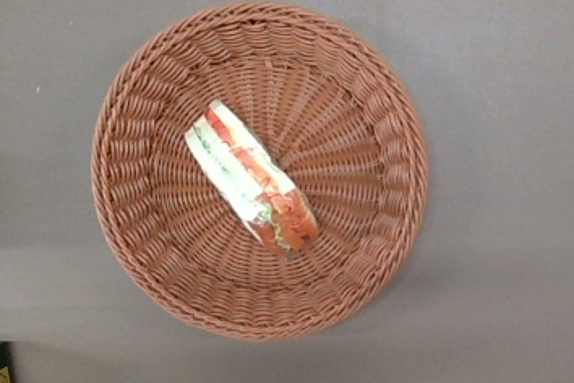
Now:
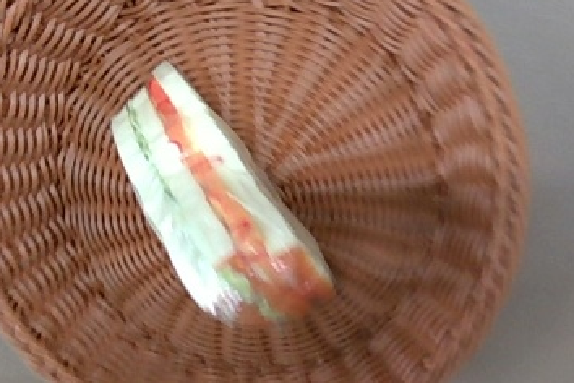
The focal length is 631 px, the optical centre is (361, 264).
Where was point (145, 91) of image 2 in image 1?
[203, 117]
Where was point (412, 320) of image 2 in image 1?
[367, 251]
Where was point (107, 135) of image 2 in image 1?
[181, 143]
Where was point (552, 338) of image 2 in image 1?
[459, 264]
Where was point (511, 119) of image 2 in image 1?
[414, 123]
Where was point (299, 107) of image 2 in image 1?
[294, 123]
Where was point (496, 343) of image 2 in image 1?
[424, 269]
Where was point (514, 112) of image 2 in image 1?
[415, 120]
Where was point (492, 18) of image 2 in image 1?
[406, 68]
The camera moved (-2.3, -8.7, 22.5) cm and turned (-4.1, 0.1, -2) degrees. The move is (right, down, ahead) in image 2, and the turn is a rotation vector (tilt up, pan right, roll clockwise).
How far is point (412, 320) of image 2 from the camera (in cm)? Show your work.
In image 1: (367, 251)
Lens distortion: small
Without the rotation = (367, 251) rotated by (4.1, -0.1, 2) degrees = (367, 206)
Parallax in y = 206 - 320 = -114 px
Pixels from centre = 206 - 264 = -58 px
Depth = (focal length * move down - pixels from centre * move ahead) / parallax = (631 * (-8.7) - (-58) * 22.5) / (-114) = (-5489.7 - (-1305)) / (-114) = -4184.7 / (-114) = 36.7 cm
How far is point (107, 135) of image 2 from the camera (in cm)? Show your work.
In image 1: (181, 143)
Lens distortion: small
Without the rotation = (181, 143) rotated by (4.1, -0.1, 2) degrees = (182, 89)
Parallax in x = 182 - 107 = 75 px
Pixels from centre = 182 - 361 = -179 px
Depth = (focal length * move right - pixels from centre * move ahead) / parallax = (631 * (-2.3) - (-179) * 22.5) / 75 = (-1451.3 - (-4027.5)) / 75 = 2576.2 / 75 = 34.3 cm
